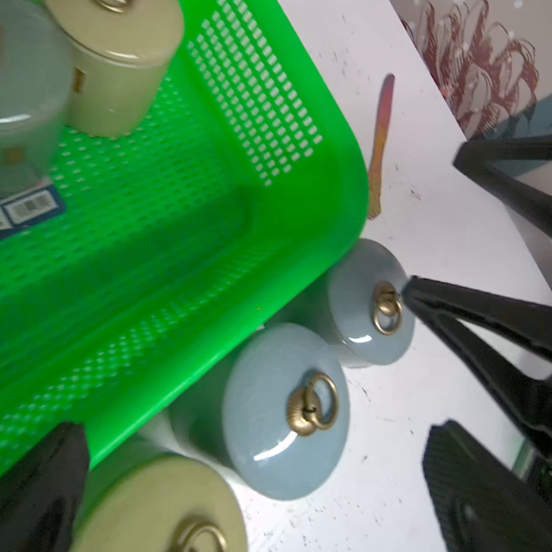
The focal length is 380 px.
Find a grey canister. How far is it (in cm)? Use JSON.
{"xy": [263, 415], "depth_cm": 18.6}
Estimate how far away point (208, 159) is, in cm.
32.5
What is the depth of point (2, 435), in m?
0.172
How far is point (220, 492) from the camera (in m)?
0.170
